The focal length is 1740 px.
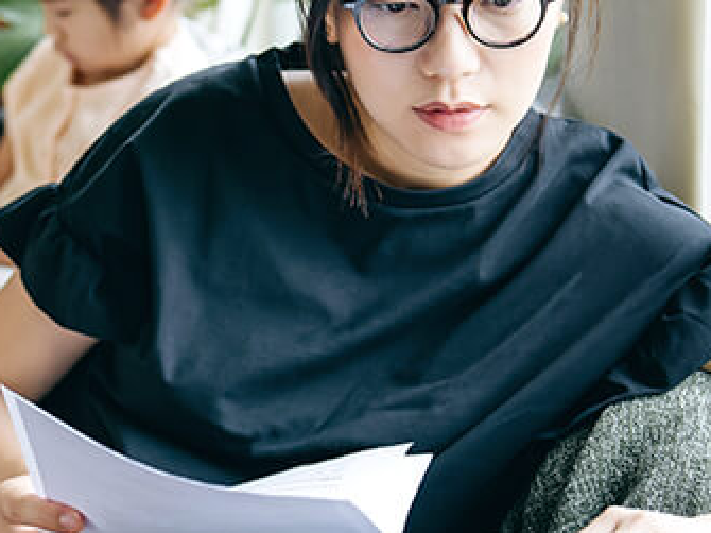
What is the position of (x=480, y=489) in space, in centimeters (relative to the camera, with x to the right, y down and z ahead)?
(9, 16, 126)

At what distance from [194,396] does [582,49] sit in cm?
51

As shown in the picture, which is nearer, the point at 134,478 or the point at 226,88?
the point at 134,478

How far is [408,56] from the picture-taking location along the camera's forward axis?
1139 mm

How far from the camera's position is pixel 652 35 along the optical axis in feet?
4.69

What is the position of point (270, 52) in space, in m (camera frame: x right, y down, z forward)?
(-0.07, -0.17, 1.34)

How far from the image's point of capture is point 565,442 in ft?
4.09

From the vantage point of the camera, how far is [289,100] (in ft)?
4.20

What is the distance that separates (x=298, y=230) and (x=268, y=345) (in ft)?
0.28

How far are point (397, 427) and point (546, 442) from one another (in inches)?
4.4

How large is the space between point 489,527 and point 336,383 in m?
0.16

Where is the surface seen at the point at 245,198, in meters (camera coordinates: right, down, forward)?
(-0.08, -0.05, 1.25)

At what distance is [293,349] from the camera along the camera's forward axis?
1.24 metres

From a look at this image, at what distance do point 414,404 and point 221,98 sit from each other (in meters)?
0.27

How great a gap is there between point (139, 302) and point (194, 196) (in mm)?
91

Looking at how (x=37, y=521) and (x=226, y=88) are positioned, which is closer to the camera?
(x=37, y=521)

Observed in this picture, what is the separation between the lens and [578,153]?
1288 millimetres

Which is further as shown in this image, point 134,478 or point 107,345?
point 107,345

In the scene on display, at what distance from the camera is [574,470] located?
1.21 metres

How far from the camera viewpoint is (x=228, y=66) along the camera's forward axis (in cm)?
133

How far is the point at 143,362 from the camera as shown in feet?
4.15
